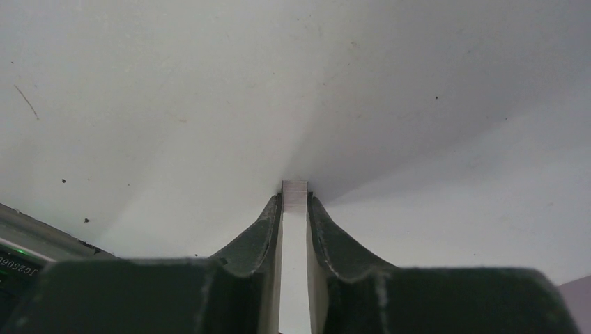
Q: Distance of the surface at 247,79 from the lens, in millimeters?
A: 113 millimeters.
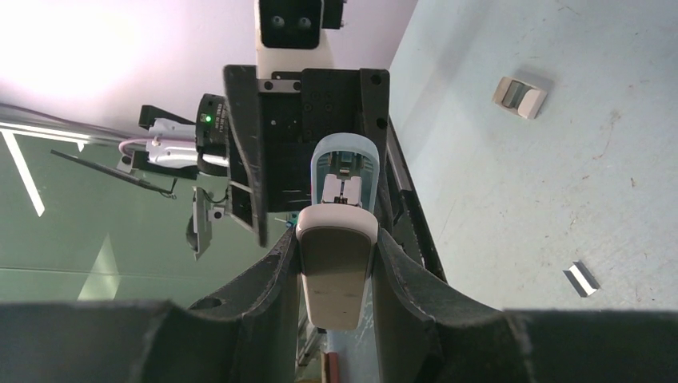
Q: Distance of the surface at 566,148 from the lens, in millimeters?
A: 311 millimeters.
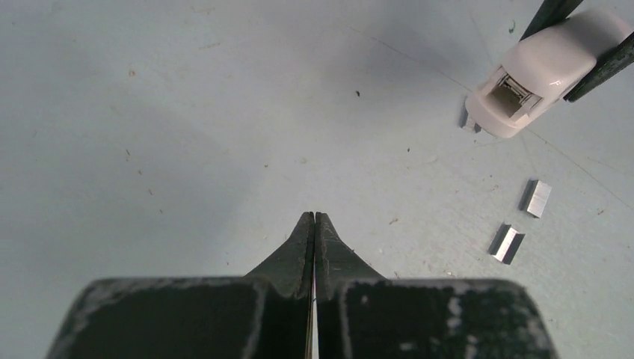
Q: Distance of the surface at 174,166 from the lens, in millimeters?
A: 218 millimeters.
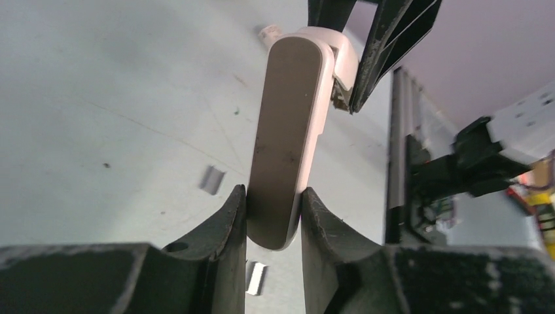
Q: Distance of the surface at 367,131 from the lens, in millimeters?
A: 459 millimeters.
